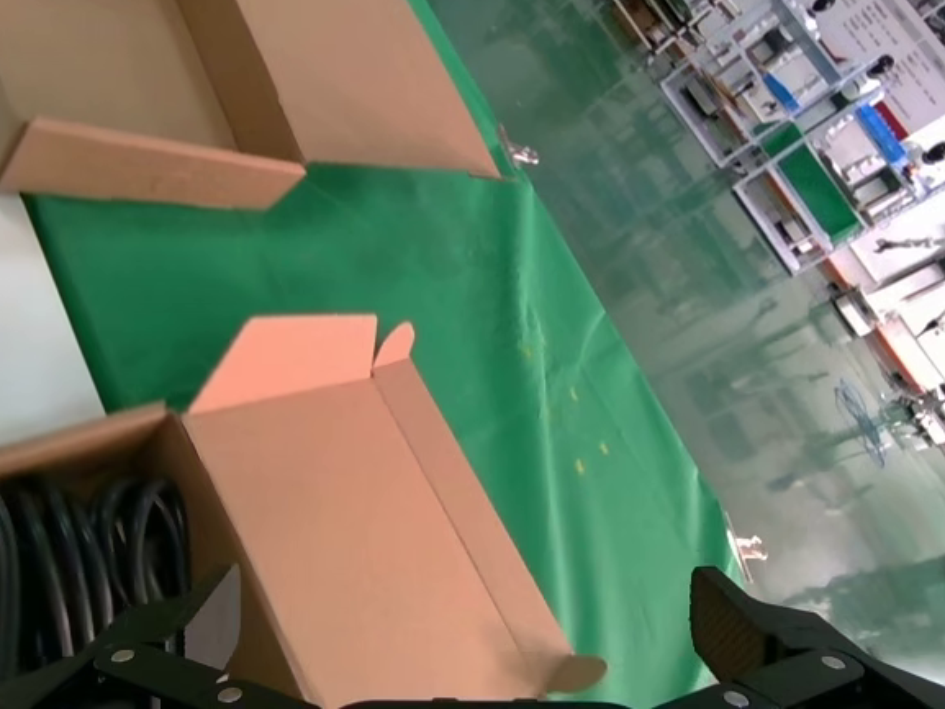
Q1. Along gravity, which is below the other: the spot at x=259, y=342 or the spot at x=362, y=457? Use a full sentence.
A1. Of the spot at x=259, y=342 and the spot at x=362, y=457, the spot at x=362, y=457 is lower.

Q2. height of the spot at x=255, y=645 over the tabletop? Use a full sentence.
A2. The spot at x=255, y=645 is 1.5 inches above the tabletop.

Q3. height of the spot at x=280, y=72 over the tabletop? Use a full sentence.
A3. The spot at x=280, y=72 is 1.9 inches above the tabletop.

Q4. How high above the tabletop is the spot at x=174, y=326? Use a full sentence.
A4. Relative to the tabletop, the height of the spot at x=174, y=326 is 0.0 inches.

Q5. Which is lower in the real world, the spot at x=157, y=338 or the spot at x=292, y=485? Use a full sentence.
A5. Of the spot at x=157, y=338 and the spot at x=292, y=485, the spot at x=157, y=338 is lower.

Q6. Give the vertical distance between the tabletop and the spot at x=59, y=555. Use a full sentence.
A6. Relative to the tabletop, the height of the spot at x=59, y=555 is 1.9 inches.

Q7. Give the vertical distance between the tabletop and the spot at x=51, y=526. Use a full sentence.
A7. Relative to the tabletop, the height of the spot at x=51, y=526 is 1.9 inches.

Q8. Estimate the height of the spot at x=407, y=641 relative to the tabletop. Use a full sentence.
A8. Relative to the tabletop, the height of the spot at x=407, y=641 is 1.3 inches.

